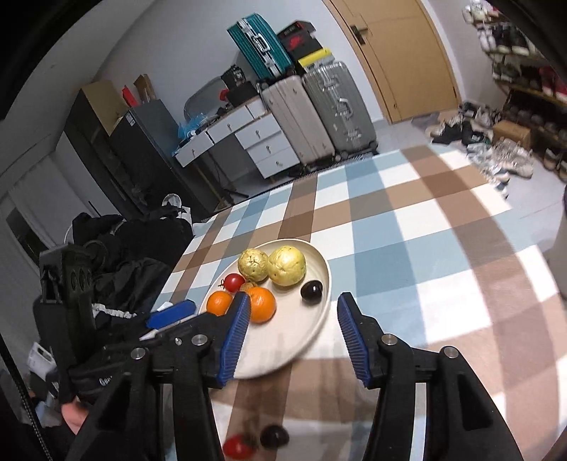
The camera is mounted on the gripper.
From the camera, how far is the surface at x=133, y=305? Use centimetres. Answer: about 59.0 cm
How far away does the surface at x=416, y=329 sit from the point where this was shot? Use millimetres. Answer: about 170 mm
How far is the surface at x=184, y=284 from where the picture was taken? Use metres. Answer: about 0.452 m
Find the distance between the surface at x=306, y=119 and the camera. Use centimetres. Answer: about 150.2 cm
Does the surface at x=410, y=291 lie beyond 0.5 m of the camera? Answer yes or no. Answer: no
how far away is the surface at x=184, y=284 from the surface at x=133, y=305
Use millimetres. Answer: about 362 mm
